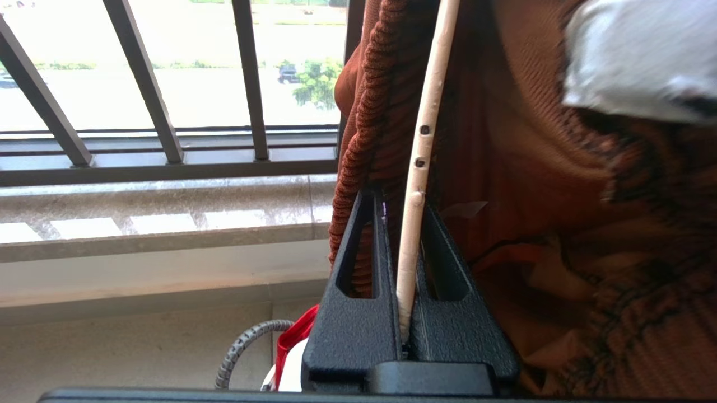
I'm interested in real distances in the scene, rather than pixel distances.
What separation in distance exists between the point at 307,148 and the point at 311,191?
72 millimetres

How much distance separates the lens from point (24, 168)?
509mm

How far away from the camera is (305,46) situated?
1.567ft

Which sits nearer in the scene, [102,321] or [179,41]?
[179,41]

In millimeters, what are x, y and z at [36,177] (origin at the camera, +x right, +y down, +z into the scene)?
(-459, -44, 519)

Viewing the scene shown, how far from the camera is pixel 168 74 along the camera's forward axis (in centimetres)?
48.2

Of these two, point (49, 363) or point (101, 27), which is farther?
point (49, 363)

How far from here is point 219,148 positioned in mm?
574

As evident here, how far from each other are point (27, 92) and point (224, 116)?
22.6 centimetres

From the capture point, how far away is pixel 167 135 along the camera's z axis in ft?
1.66

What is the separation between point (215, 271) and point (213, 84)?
0.33 m

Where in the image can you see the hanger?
(417,168)

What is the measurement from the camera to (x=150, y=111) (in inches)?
18.64

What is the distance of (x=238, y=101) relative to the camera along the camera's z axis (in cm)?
53.4

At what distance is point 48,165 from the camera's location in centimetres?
51.5

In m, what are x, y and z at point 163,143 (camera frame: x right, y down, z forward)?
(-0.274, -0.092, 0.515)

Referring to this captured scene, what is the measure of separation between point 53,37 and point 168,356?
54.4cm

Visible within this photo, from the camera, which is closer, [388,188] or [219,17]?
[388,188]
